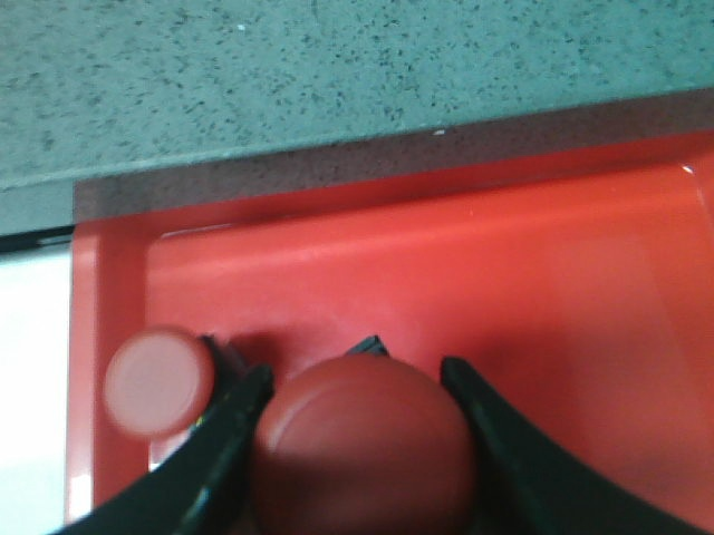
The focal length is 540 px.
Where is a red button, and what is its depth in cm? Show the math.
Pixel: (160, 373)
Edges: (105, 383), (212, 383)
Span in the image = 212 - 105 = 107 px
True span ~ 3.4 cm
Depth = focal length * true span / span in the image = 540 * 3.4 / 107 = 17.2 cm
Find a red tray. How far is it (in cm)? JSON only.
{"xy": [559, 270], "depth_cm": 24.9}
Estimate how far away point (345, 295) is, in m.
0.25
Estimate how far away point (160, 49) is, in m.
0.21
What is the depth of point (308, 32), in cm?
21.4
